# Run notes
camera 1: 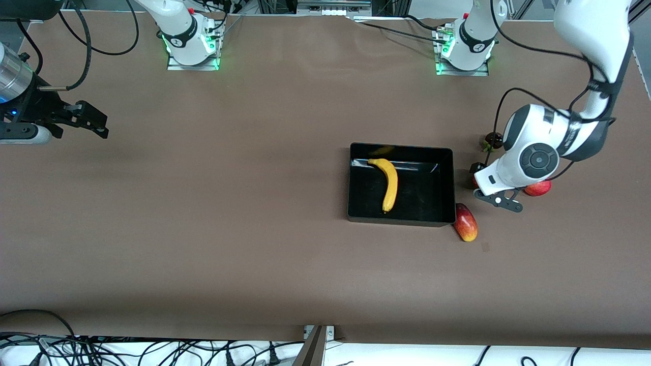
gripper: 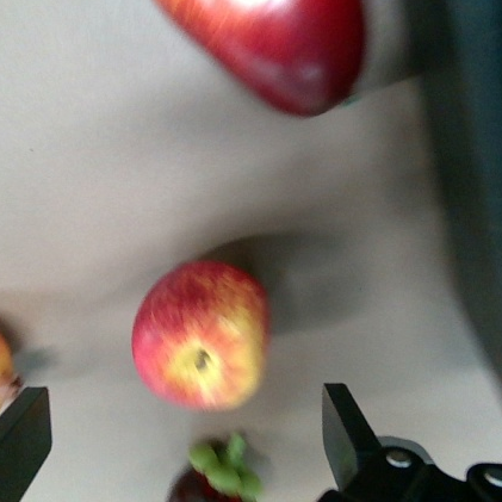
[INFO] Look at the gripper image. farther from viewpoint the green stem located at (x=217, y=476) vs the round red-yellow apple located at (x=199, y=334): The green stem
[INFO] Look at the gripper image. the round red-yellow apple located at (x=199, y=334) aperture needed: 66 millimeters
